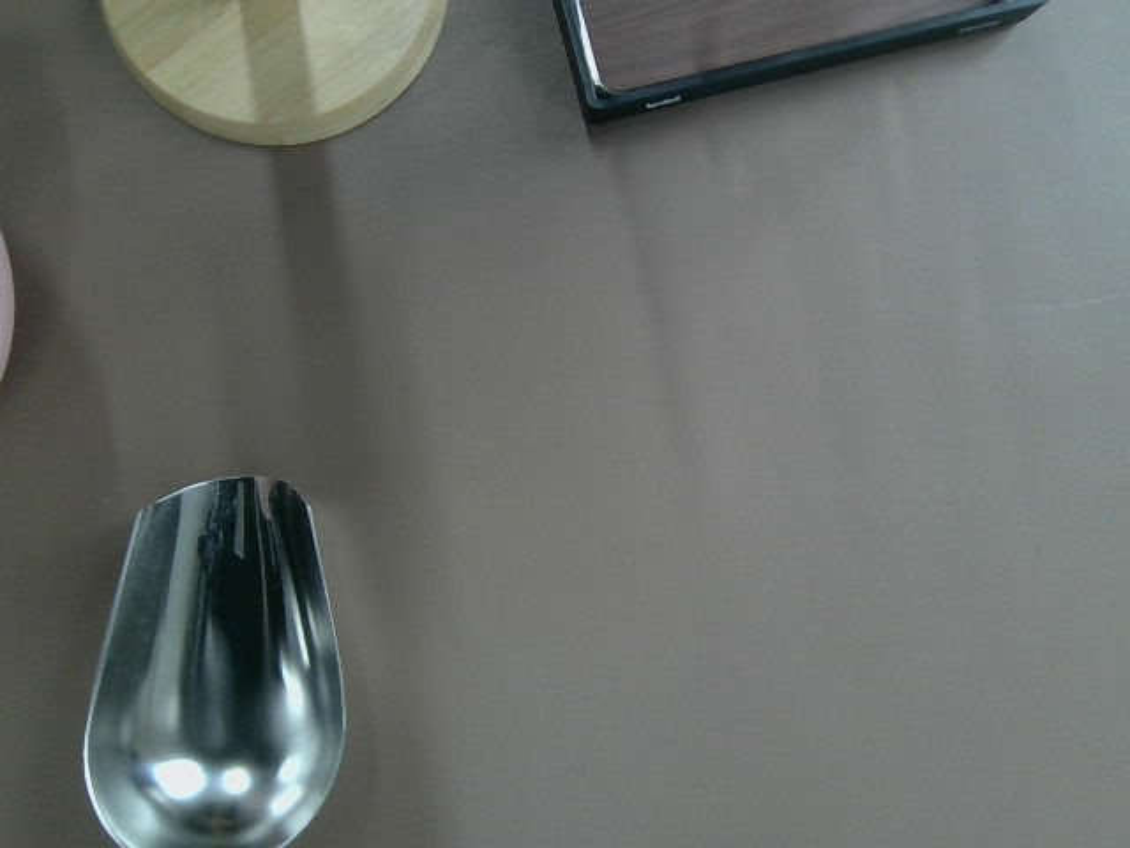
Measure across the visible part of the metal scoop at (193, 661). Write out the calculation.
Real size ≈ 9.1 cm
Edge pixels: (99, 661), (339, 661)
Size in the image = 339 - 99 = 240 px
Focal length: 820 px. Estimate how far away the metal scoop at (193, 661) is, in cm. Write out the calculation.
Depth = focal length × real size / size in the image = 820 × 9.1 / 240 = 31.1 cm
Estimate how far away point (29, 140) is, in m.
0.35
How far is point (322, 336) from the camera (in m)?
0.35
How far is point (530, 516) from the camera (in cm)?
35.4
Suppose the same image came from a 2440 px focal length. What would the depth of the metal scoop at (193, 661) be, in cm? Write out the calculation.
Depth = focal length × real size / size in the image = 2440 × 9.1 / 240 = 92.5 cm
